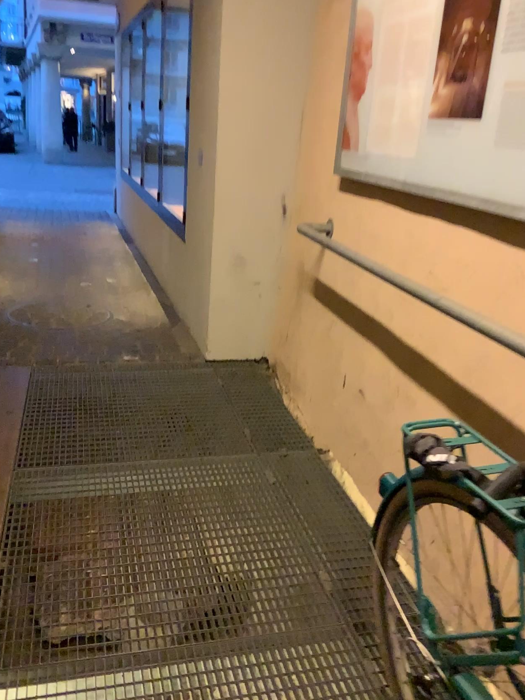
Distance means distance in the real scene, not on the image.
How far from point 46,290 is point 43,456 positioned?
2.36 m

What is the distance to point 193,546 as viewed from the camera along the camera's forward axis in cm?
211

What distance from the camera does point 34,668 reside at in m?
1.62

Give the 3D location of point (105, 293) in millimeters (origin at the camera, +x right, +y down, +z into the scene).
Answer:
(-1123, -407, 4751)

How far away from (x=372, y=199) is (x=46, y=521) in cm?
166

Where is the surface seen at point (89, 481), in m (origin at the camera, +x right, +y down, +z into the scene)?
(-0.63, 0.48, 2.44)

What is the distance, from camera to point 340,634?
1.78 metres

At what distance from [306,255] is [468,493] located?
231 centimetres

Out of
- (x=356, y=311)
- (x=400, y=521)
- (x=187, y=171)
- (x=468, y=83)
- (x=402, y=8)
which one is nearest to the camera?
(x=400, y=521)

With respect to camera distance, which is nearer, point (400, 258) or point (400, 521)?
point (400, 521)

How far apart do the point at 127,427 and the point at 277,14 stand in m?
2.12

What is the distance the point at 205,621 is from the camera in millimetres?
1814

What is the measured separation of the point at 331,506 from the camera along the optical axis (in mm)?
2395

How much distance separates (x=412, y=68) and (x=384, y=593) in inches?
65.6

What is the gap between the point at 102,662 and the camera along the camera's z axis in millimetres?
1653

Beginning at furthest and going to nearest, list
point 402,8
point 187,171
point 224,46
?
point 187,171 > point 224,46 > point 402,8

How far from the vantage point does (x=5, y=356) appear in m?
3.63

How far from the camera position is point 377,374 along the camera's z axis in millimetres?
2473

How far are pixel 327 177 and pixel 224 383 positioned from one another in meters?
1.17

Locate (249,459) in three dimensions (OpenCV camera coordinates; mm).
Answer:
(-52, 444, 2698)

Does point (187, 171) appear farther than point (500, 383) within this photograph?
Yes

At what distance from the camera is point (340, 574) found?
2023mm

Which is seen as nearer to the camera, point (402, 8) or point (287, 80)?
point (402, 8)
